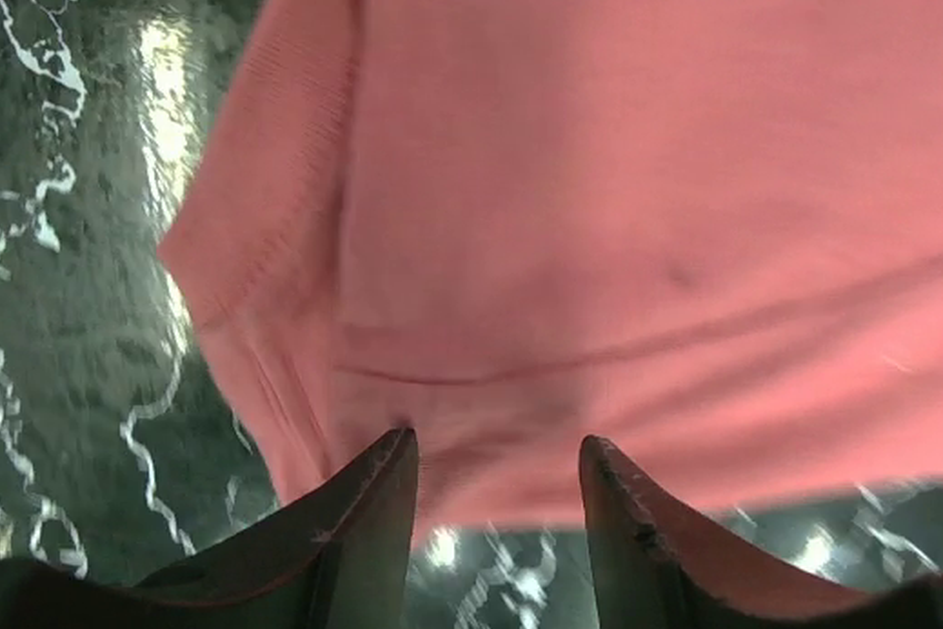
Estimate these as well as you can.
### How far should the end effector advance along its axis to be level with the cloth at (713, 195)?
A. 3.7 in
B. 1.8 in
B. 1.8 in

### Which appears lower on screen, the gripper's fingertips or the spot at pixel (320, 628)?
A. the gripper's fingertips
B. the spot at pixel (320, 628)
B. the spot at pixel (320, 628)

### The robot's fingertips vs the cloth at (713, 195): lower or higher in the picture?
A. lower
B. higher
A. lower

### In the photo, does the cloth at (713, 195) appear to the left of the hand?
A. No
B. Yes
A. No

